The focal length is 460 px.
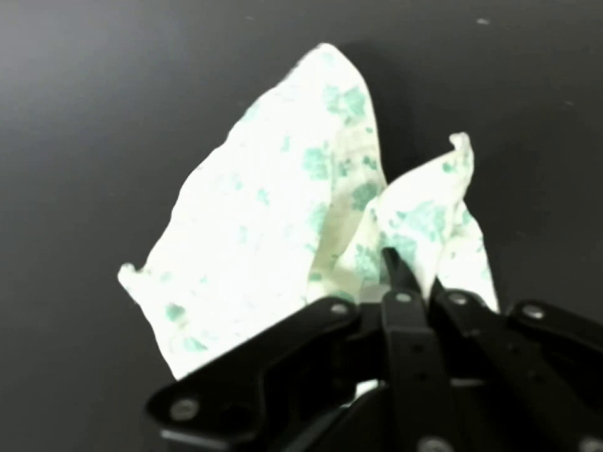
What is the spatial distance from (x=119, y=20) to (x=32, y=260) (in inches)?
6.56

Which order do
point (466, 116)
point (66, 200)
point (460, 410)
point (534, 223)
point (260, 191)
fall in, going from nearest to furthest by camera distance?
1. point (460, 410)
2. point (260, 191)
3. point (466, 116)
4. point (534, 223)
5. point (66, 200)

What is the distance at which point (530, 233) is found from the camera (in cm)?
26.0

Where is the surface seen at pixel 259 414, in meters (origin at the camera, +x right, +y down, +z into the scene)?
(-0.008, 0.035, 0.086)

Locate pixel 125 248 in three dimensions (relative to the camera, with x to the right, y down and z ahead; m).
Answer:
(-0.110, 0.014, 0.295)

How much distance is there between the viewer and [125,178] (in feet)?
0.898

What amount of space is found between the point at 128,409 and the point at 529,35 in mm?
364

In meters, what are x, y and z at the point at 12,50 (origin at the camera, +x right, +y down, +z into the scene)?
(-0.151, -0.092, 0.249)

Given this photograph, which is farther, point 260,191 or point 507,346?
point 260,191

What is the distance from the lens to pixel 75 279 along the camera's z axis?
310 millimetres

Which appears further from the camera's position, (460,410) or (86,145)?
(86,145)

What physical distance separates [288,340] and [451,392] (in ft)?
0.124

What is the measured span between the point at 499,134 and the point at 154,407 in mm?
217

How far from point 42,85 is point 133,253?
0.107 metres

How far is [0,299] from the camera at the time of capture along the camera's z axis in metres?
0.325

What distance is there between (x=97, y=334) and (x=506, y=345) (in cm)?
30.2

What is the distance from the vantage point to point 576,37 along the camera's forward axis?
214mm

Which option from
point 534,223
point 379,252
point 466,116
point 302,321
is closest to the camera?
point 302,321

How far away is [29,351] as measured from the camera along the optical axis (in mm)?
343

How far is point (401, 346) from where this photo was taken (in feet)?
0.316

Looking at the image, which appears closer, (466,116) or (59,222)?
(466,116)

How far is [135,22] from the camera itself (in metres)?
0.236

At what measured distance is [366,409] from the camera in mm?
88
